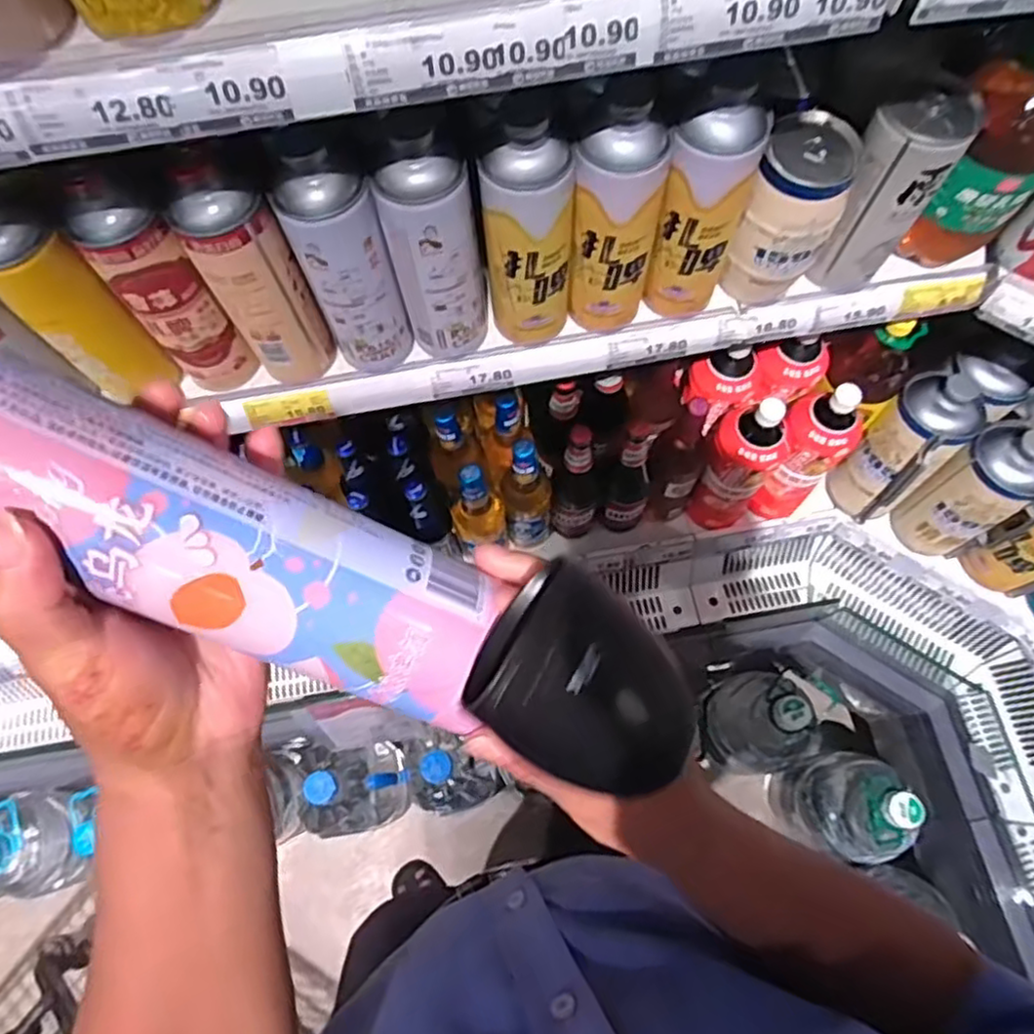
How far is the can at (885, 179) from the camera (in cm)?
64.5
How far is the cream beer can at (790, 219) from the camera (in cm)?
65.9
